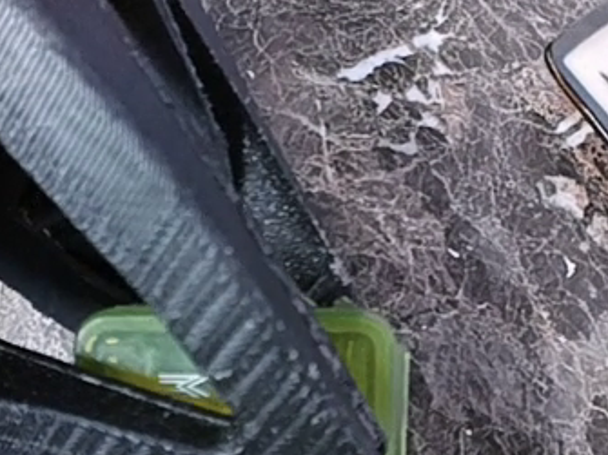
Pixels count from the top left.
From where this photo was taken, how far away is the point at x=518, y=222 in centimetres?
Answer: 17.7 cm
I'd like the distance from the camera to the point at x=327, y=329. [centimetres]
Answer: 7.6 cm
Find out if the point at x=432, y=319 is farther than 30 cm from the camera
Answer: no
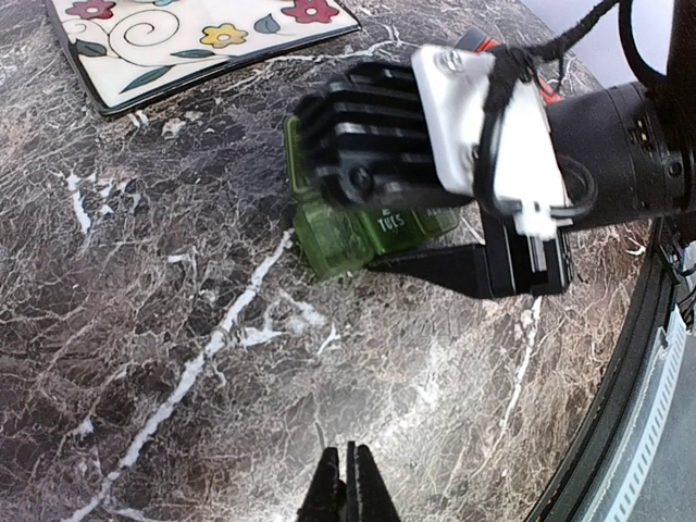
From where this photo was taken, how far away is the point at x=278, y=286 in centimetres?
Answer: 18.5 cm
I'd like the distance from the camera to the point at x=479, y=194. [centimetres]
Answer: 8.1 cm
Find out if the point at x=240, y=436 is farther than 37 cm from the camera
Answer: no
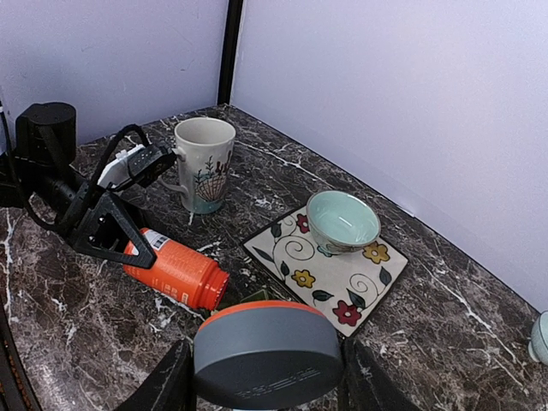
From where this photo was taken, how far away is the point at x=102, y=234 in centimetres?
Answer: 25.4 cm
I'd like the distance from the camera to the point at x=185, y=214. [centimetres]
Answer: 47.7 cm
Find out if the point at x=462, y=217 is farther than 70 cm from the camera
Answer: no
